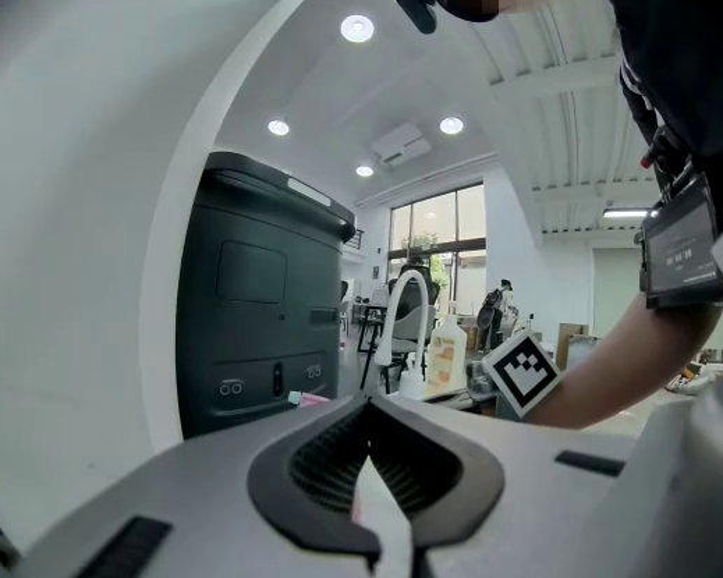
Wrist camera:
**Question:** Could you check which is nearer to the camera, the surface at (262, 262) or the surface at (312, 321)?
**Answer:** surface at (262, 262)

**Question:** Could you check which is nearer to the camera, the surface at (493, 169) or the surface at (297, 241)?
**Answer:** surface at (297, 241)

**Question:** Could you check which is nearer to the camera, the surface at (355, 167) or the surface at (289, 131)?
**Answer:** surface at (289, 131)

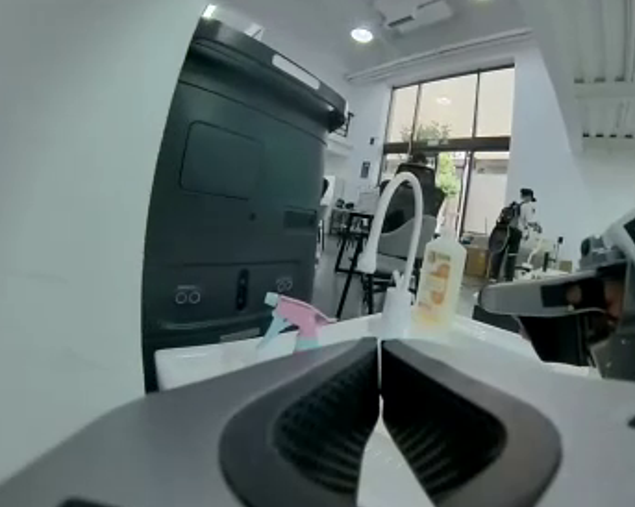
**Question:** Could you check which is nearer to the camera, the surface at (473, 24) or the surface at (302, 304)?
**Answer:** surface at (302, 304)

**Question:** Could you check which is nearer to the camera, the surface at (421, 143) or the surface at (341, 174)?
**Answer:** surface at (421, 143)

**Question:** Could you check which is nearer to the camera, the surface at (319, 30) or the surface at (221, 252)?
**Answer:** surface at (221, 252)

